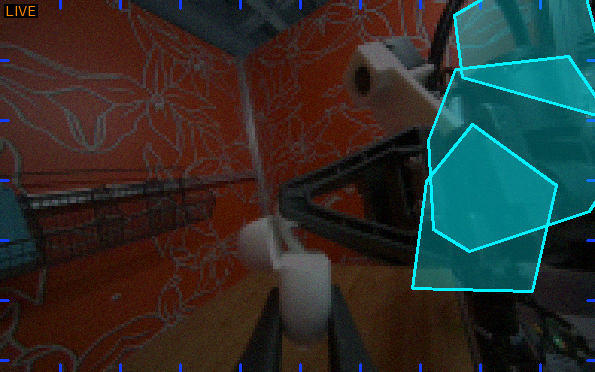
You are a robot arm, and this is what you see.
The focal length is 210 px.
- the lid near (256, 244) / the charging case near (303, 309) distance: 1.1 in
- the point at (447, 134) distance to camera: 4.5 in
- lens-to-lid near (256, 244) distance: 3.4 in
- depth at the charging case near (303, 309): 2.8 in
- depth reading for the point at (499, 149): 3.4 in
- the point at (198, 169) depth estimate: 30.7 in
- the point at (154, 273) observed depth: 24.4 in
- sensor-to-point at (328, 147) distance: 33.7 in
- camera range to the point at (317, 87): 33.6 in
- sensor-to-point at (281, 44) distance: 36.1 in
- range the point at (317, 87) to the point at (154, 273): 32.5 in
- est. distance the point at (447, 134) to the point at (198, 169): 32.0 in
